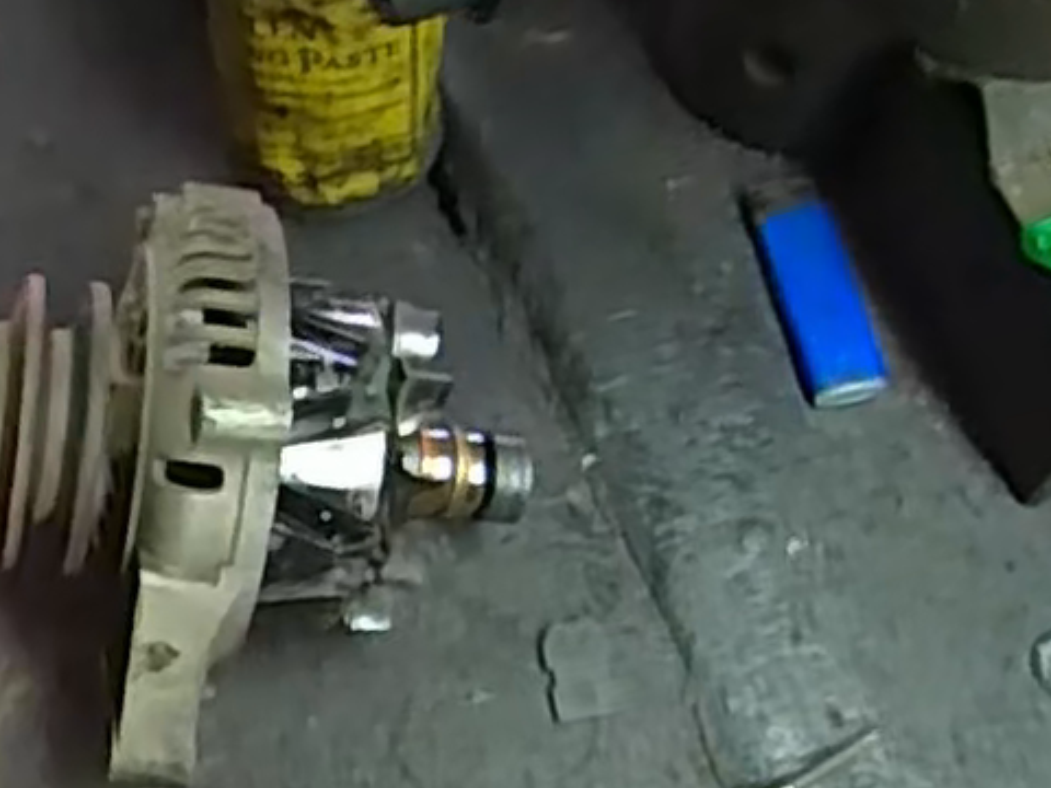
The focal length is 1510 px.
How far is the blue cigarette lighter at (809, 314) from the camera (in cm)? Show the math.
Edge pixels: (784, 197), (854, 404)
True size ≈ 7.0 cm
Size in pixels = √((854 − 784)² + (404 − 197)²) = 219 px
Distance = focal length × true size ÷ size in pixels = 1510 × 7.0 ÷ 219 = 48.3 cm
